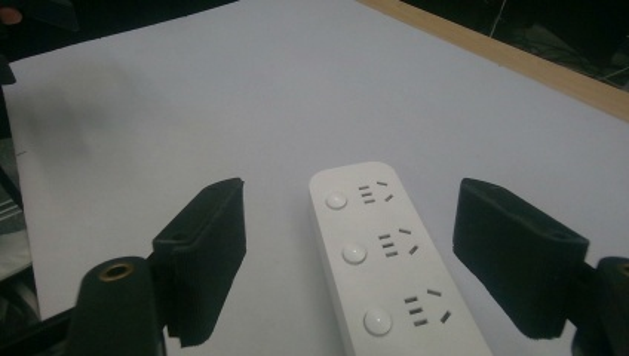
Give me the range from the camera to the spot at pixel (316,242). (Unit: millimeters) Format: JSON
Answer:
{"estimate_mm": 239}
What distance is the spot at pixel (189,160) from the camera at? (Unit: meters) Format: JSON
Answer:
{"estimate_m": 0.300}
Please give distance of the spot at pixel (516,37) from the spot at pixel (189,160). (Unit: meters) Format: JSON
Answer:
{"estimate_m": 2.106}
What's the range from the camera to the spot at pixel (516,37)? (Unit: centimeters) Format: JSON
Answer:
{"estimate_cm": 180.1}
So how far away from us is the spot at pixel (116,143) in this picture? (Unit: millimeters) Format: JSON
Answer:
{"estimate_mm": 318}
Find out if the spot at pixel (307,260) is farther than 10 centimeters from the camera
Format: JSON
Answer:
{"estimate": true}
